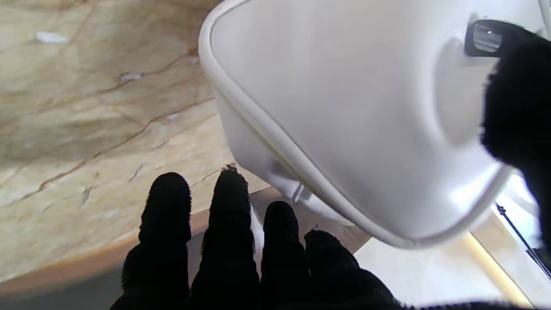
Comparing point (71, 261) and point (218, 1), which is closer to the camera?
point (218, 1)

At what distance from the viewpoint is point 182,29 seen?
0.502ft

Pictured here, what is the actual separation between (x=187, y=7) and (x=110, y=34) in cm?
3.9

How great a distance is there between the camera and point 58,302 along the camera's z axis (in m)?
0.347

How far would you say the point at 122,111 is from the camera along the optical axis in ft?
0.607

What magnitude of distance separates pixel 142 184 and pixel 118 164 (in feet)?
0.198

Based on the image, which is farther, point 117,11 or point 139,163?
point 139,163

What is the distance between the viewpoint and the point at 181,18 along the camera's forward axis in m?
0.147

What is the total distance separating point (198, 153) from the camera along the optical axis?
11.85 inches

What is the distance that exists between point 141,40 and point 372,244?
0.690 meters

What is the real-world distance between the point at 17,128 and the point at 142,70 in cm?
7.1

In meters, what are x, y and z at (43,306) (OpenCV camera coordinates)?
(-0.269, 0.175, 0.338)

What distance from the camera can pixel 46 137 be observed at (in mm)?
170

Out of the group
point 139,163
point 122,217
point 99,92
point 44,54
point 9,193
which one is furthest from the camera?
point 122,217

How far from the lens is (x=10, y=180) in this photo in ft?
0.612

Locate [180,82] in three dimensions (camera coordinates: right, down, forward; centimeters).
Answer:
(-6.3, -4.8, 19.0)

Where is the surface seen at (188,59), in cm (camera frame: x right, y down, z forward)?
(-5.3, -5.8, 17.5)

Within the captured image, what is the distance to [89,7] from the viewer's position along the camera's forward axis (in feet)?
0.389

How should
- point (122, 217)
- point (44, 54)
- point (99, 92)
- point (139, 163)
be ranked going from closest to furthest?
point (44, 54)
point (99, 92)
point (139, 163)
point (122, 217)

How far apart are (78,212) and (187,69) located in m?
0.195

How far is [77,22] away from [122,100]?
0.196ft

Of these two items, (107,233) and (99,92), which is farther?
(107,233)

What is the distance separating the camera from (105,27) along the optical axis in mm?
130
